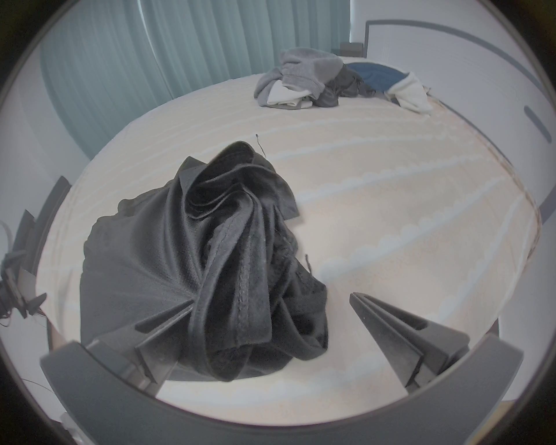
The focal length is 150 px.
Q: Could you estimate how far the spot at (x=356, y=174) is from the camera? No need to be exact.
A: about 16 centimetres
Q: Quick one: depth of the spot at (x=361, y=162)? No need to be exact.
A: about 17 centimetres
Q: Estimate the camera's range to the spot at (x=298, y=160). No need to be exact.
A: about 18 centimetres
